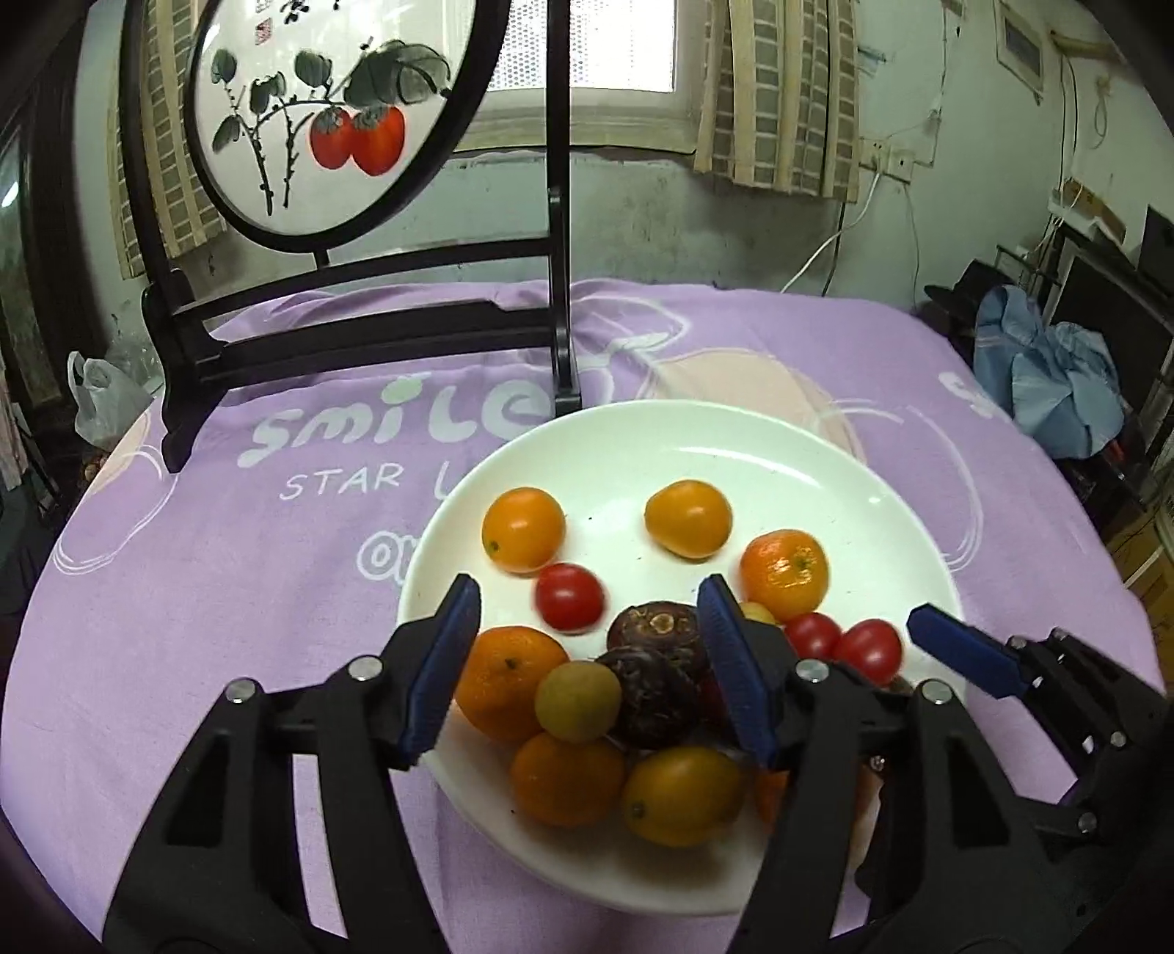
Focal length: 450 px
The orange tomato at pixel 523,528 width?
3.8 cm.
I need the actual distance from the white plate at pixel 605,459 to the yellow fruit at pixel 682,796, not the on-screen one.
17.4 cm.
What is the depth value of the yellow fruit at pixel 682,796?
10.4 cm.
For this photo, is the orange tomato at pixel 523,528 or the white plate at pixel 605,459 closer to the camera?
The orange tomato.
